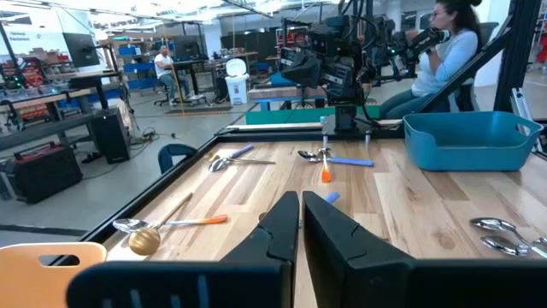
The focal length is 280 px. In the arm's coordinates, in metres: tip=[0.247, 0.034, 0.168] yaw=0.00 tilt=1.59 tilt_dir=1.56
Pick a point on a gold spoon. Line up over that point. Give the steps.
Gold spoon: pixel (145, 239)
Spot straight below the gripper: below the image
Error right in the image ~ -0.205 m
Error up in the image ~ 0.226 m
Image right, in the arm's axes = (cos(yaw), sin(yaw)) = (cos(0.00), sin(0.00)) = (1.000, 0.000)
Image up, in the arm's axes = (-sin(yaw), cos(yaw)) = (0.000, 1.000)
Move = error right * image right + error up * image up = -0.205 * (1.000, 0.000) + 0.226 * (0.000, 1.000) = (-0.205, 0.226) m
Goal = tip + move = (0.247, 0.034) + (-0.205, 0.226) = (0.042, 0.260) m
Distance to move = sqrt((-0.205)**2 + 0.226**2) = 0.305 m
Lined up already (within 0.02 m)? 0.305 >= 0.02, so no
